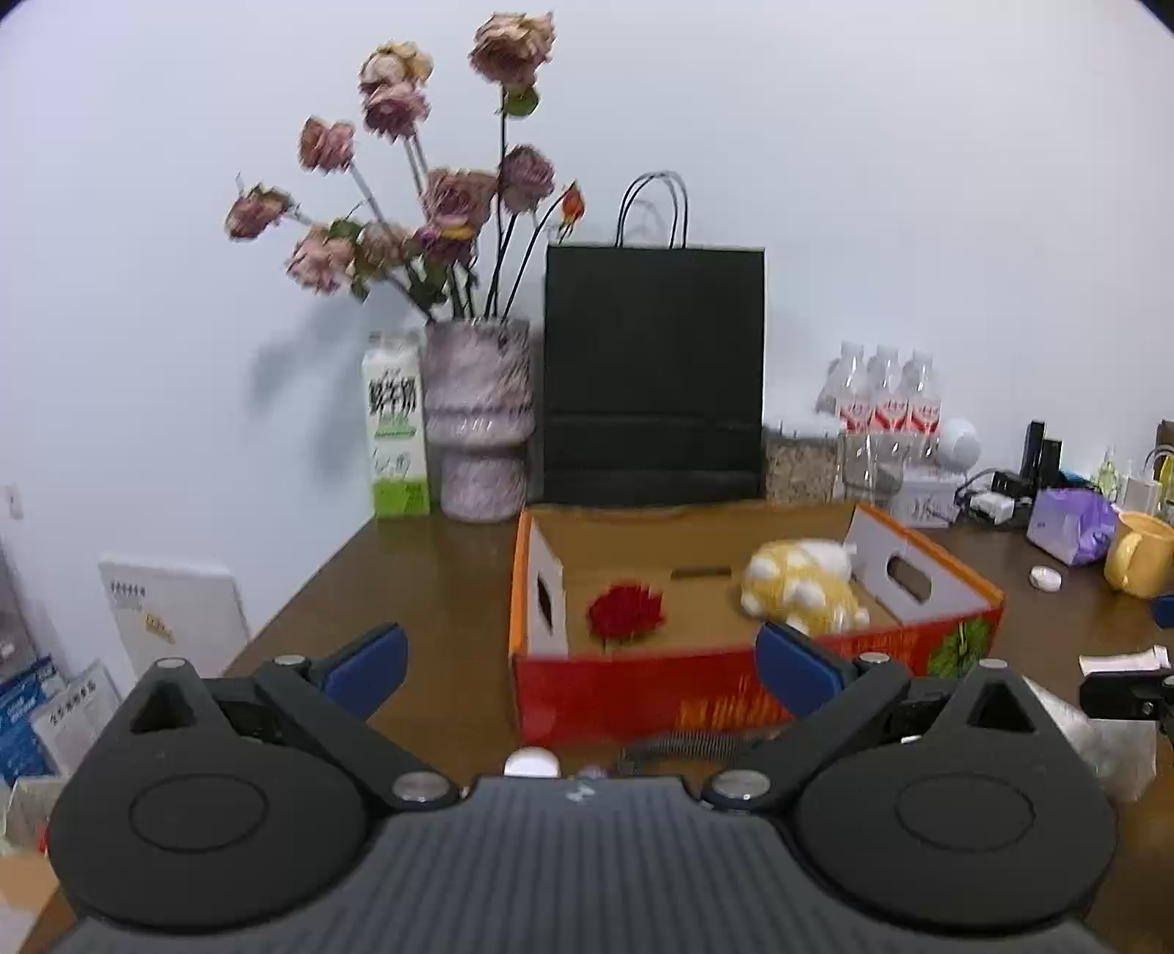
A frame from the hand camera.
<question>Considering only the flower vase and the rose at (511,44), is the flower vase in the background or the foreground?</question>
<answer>the background</answer>
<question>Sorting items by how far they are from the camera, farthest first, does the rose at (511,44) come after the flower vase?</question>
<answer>yes</answer>
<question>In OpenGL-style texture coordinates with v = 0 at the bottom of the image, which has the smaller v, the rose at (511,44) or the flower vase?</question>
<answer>the flower vase</answer>
